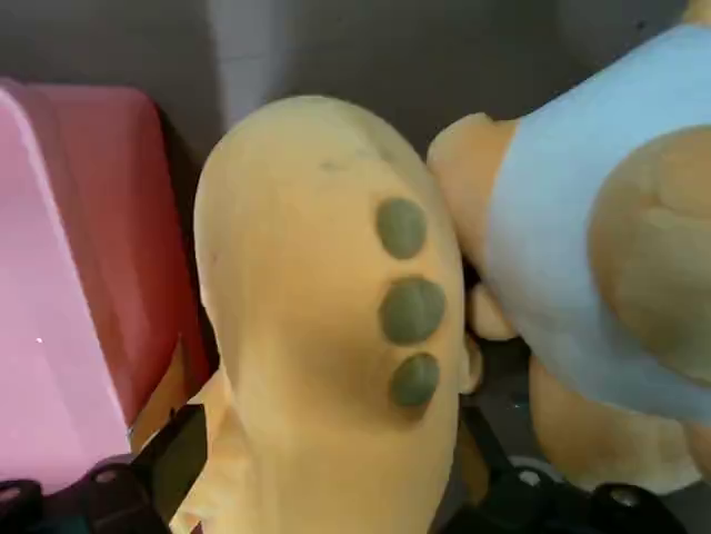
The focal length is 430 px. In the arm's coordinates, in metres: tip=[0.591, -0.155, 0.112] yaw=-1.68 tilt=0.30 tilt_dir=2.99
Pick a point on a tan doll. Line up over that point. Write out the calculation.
Tan doll: pixel (329, 264)
Spot straight below the gripper: (334, 413)
Error right in the picture ≈ 0.000 m
Error up in the picture ≈ 0.057 m
Picture right, in the arm's axes = (cos(yaw), sin(yaw)) = (cos(-1.68), sin(-1.68)) = (-0.109, -0.994)
Picture up, in the arm's axes = (-sin(yaw), cos(yaw)) = (0.994, -0.109)
Move = error right × picture right + error up × picture up = 0.000 × (-0.109, -0.994) + 0.057 × (0.994, -0.109) = (0.057, -0.006) m
New position = tip + move = (0.591, -0.155) + (0.057, -0.006) = (0.648, -0.161) m
Distance to move = √(0.057² + (-0.006)²) = 0.057 m
Lined up already (within 0.02 m)? 0.057 ≥ 0.02, so no
